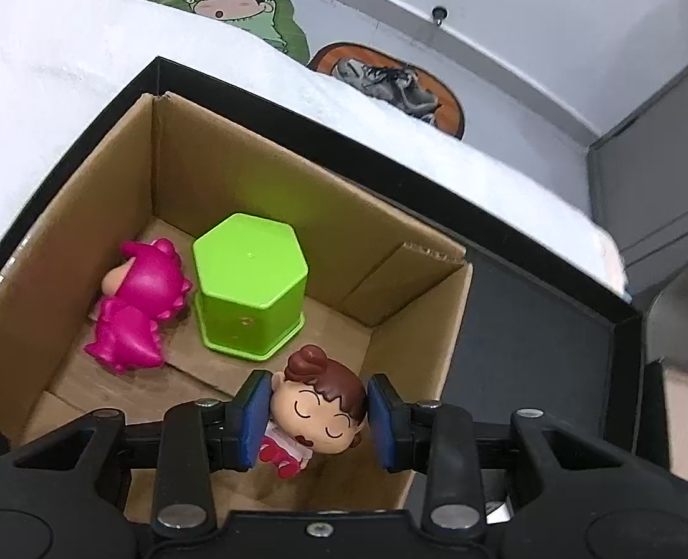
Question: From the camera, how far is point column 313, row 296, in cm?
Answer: 26.2 cm.

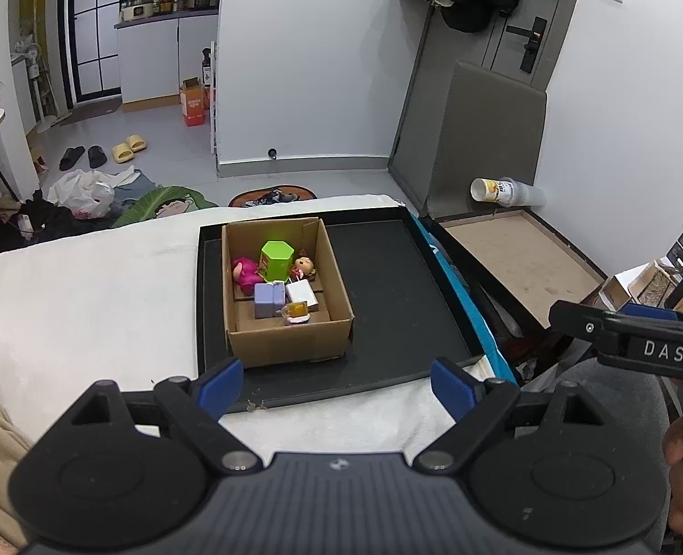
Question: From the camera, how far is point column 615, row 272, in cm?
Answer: 70.7 cm.

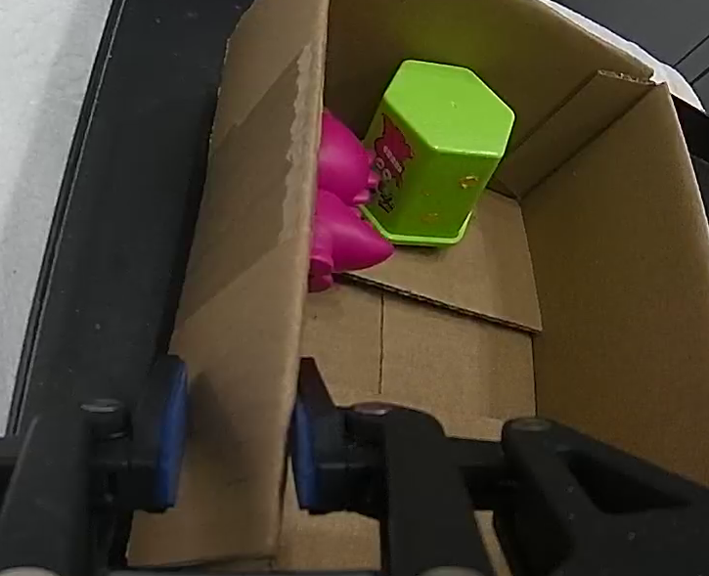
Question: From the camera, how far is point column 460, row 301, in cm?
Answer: 28.9 cm.

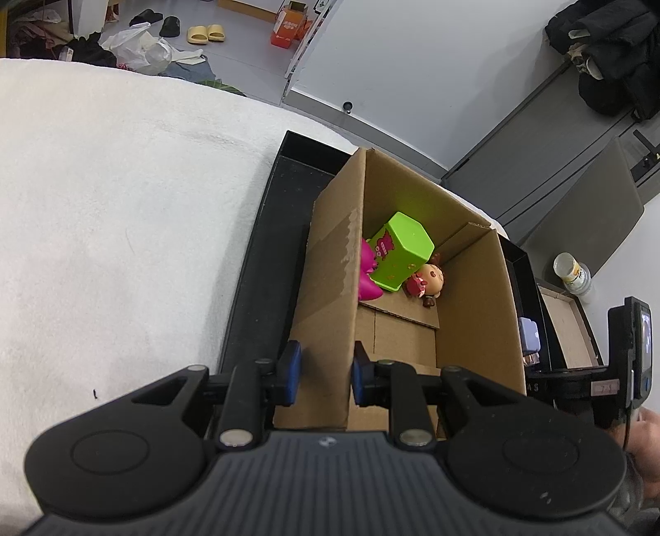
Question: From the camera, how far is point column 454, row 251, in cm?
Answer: 30.2 cm.

